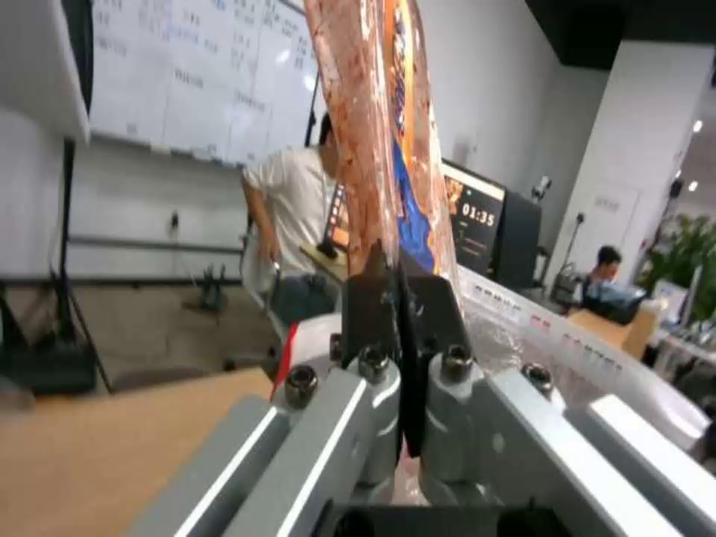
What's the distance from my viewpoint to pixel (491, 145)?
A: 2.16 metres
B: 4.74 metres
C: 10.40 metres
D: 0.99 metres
B

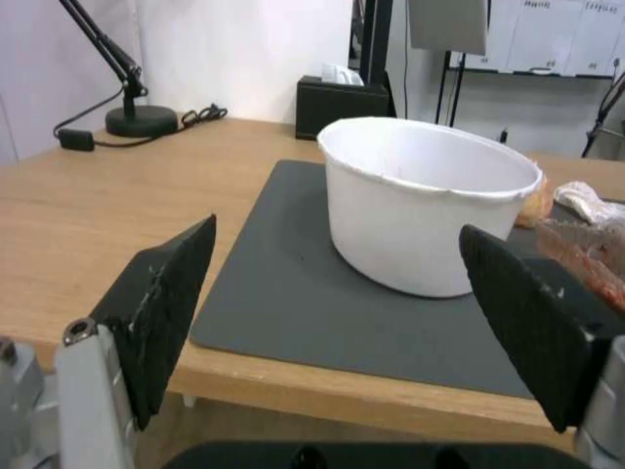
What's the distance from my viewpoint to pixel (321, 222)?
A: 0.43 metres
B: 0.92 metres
A

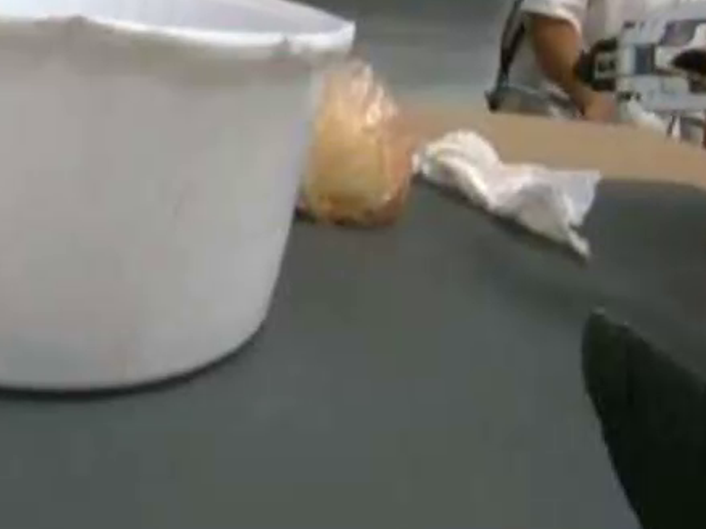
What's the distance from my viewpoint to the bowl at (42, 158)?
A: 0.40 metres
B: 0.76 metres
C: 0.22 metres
C

